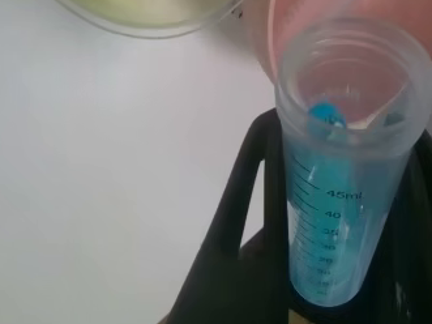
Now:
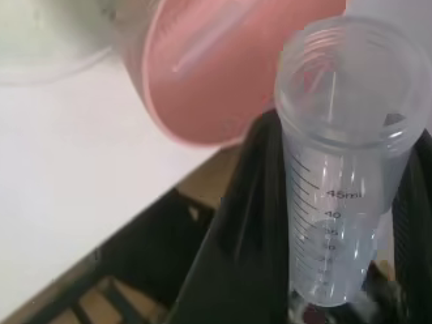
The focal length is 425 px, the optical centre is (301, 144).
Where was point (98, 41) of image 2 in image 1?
[229, 35]
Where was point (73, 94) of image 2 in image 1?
[212, 89]
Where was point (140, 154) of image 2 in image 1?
hidden
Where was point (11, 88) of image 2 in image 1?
[162, 85]
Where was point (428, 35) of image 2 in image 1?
out of view
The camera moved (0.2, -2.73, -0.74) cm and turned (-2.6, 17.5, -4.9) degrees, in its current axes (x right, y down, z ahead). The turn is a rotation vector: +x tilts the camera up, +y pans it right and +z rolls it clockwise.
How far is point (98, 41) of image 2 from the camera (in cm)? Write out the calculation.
Same point in image 1: (229, 35)
Lens distortion: small
Without the rotation = (229, 35) rotated by (2.6, -17.5, 4.9) degrees = (94, -11)
Shift in y = -11 - 41 = -52 px
Pixels from centre = -11 - 144 = -155 px
Depth = (focal length * move down - pixels from centre * move ahead) / shift = (425 * (-2.73) - (-155) * (-0.74)) / (-52) = (-1160.25 - 114.7) / (-52) = -1274.95 / (-52) = 24.5 cm
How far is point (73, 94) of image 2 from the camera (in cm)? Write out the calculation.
Same point in image 1: (212, 89)
Lens distortion: small
Without the rotation = (212, 89) rotated by (2.6, -17.5, 4.9) degrees = (68, 47)
Shift in y = 47 - 94 = -47 px
Pixels from centre = 47 - 144 = -97 px
Depth = (focal length * move down - pixels from centre * move ahead) / shift = (425 * (-2.73) - (-97) * (-0.74)) / (-47) = (-1160.25 - 71.78) / (-47) = -1232.03 / (-47) = 26.2 cm
